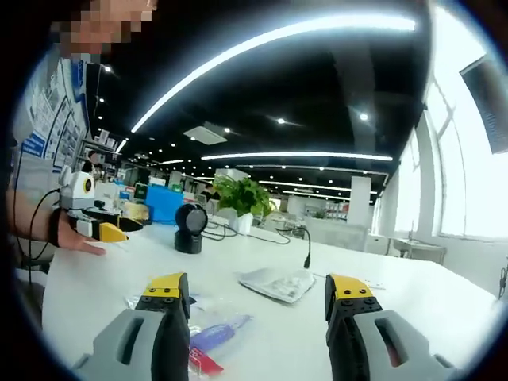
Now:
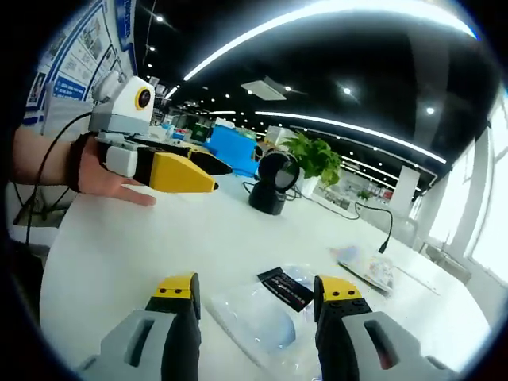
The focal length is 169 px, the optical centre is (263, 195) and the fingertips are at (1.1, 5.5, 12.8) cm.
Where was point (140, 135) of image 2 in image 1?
[90, 208]
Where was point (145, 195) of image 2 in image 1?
[99, 248]
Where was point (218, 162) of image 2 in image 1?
[134, 223]
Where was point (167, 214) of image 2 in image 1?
[116, 261]
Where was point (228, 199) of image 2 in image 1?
[157, 246]
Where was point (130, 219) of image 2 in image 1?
[92, 263]
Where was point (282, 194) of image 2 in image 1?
[197, 237]
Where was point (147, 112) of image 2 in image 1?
[91, 192]
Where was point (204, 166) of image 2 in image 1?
[125, 226]
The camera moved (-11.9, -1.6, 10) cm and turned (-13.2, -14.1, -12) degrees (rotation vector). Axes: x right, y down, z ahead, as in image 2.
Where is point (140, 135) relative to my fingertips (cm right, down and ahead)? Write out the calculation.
Match in image 1: (90, 208)
Lens distortion: too large to triangulate
Depth by eye ≈ 15.4 cm
Right of the camera ≈ -15.1 cm
Down from the camera ≈ -7.4 cm
From the fingertips = (right, down, depth) - fingertips = (-15.1, -7.4, 15.4) - (1.1, 5.5, 12.8) = (-16.2, -12.9, 2.6) cm
Between the fingers? no
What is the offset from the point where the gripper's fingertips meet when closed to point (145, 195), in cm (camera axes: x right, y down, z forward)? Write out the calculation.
Match in image 1: (99, 248)
Lens distortion: too large to triangulate
Depth by eye ≈ 18.7 cm
Right of the camera ≈ -16.0 cm
Down from the camera ≈ 0.0 cm
From the fingertips = (right, down, depth) - fingertips = (-16.0, 0.0, 18.7) - (1.1, 5.5, 12.8) = (-17.1, -5.5, 5.9) cm
Between the fingers? no
